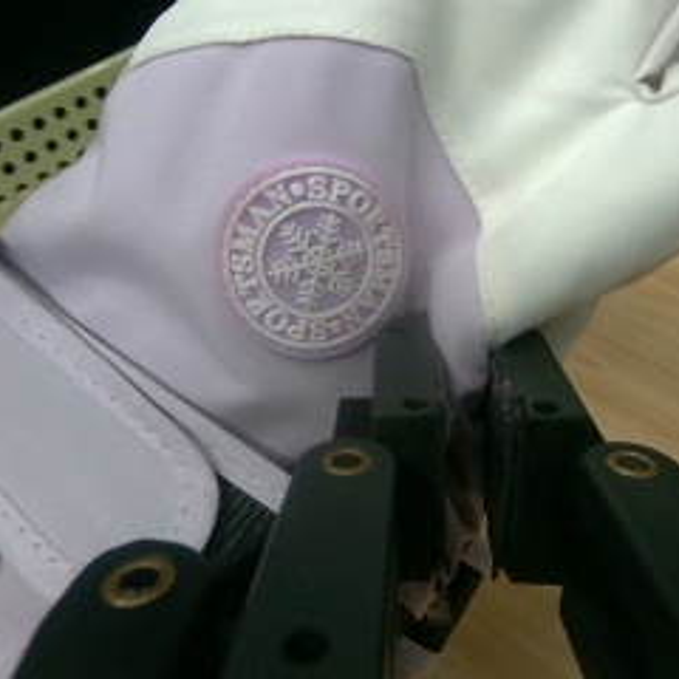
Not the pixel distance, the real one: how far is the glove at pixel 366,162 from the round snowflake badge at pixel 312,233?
approximately 0.013 m
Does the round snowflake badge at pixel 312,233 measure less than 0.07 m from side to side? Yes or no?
yes
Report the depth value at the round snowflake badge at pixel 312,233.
approximately 0.091 m
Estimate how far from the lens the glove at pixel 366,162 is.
approximately 0.090 m
